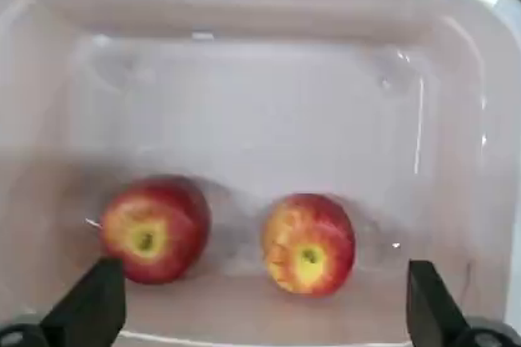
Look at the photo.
[request] how far ahead along the gripper direction is the apple located at (307, 235)
[reply] Roughly 16.4 cm
[request] How much do the fingers need to go left or right to get in line with the apple located at (307, 235)?
[reply] Right by 1.4 cm
